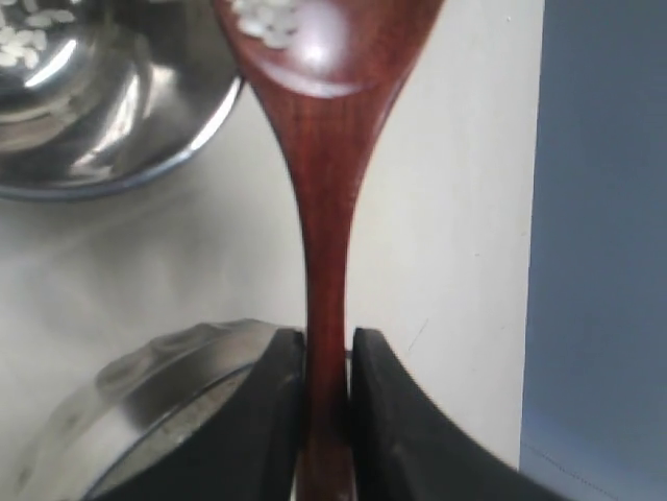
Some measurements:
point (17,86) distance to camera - 0.131m
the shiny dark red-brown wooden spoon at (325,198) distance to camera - 0.091m
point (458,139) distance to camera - 0.284m
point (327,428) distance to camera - 0.098m
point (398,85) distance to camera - 0.090m
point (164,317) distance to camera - 0.189m
